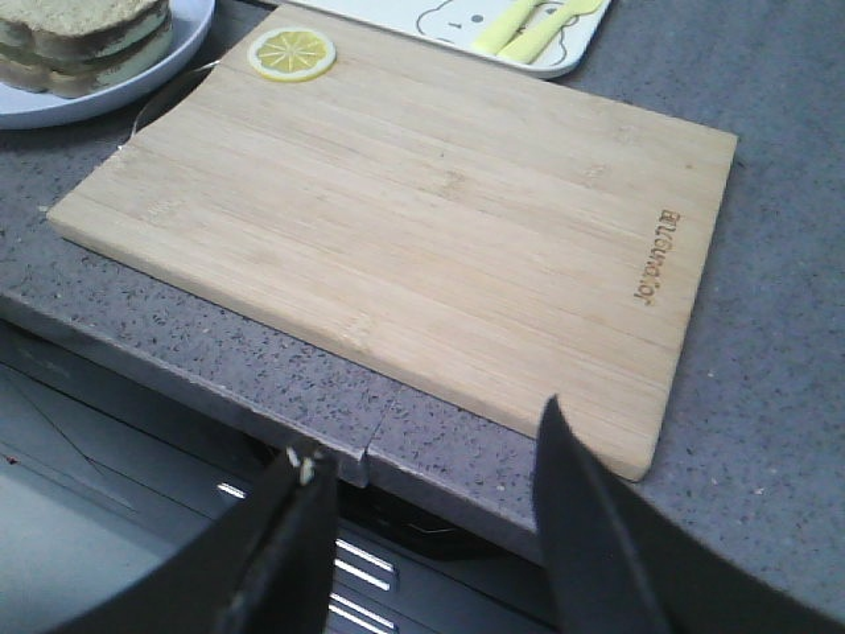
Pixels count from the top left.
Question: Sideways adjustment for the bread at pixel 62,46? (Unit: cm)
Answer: Around 22.0 centimeters left.

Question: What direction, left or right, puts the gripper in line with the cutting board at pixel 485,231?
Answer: Looks like right.

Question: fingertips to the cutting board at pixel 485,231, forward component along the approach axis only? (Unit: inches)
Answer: Roughly 9.5 inches.

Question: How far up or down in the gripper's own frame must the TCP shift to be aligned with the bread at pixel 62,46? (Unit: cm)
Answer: It's 7.6 centimeters up in the gripper's frame.

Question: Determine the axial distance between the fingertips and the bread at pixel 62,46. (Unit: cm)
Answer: It's 32.4 centimeters.

